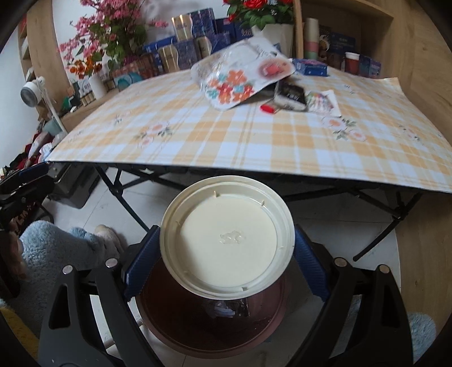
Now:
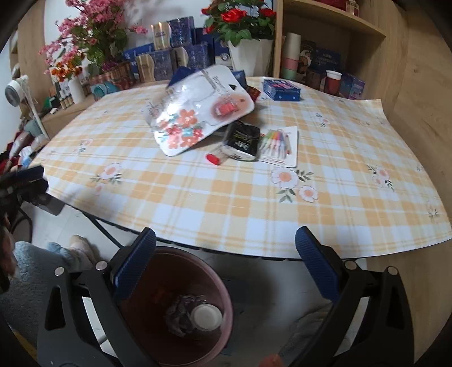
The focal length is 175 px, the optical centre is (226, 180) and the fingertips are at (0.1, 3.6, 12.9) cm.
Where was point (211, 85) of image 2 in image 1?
[255, 52]
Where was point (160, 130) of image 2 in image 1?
[211, 89]
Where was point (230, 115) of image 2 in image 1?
[276, 75]
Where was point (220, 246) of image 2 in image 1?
[296, 170]
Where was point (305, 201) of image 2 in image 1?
[357, 140]
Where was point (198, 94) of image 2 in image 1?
[244, 58]
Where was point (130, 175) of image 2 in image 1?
[182, 127]
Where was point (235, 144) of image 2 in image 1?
[286, 95]
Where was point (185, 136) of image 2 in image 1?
[236, 92]
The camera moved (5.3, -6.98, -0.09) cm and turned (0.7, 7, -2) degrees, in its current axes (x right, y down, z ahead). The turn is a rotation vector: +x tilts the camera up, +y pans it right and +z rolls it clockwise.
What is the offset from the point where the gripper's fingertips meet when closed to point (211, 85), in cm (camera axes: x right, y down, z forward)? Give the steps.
Match in image 1: (255, 52)
Lens distortion: too large to triangulate
Estimated depth ≈ 25.4 cm
Right of the camera ≈ -2.4 cm
Down from the camera ≈ -15.6 cm
From the fingertips = (right, down, depth) - fingertips = (-2.4, -15.6, 25.4) - (0.1, 3.6, 12.9) = (-2.5, -19.2, 12.5) cm
Between the fingers? no
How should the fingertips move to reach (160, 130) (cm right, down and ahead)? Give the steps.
Match in image 1: (211, 89)
Lens distortion: too large to triangulate
Estimated depth ≈ 25.9 cm
Right of the camera ≈ -10.5 cm
Down from the camera ≈ -8.1 cm
From the fingertips = (right, down, depth) - fingertips = (-10.5, -8.1, 25.9) - (0.1, 3.6, 12.9) = (-10.6, -11.7, 13.0) cm
Between the fingers? no
